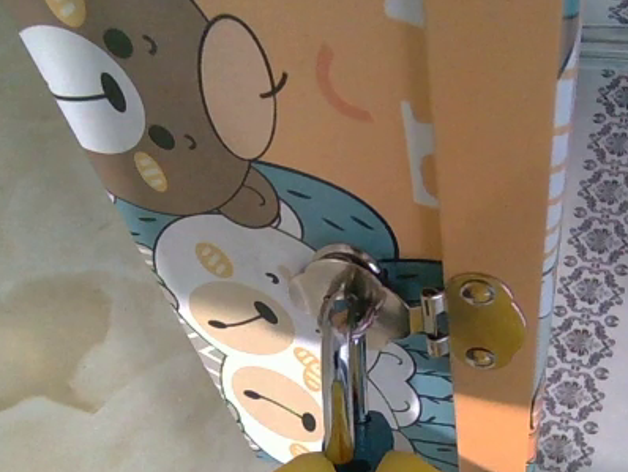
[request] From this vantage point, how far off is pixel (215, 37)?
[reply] 76 millimetres
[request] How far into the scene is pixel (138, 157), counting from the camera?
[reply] 96 millimetres
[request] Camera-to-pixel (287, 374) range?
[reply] 133 millimetres
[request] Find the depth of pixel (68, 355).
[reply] 123 millimetres
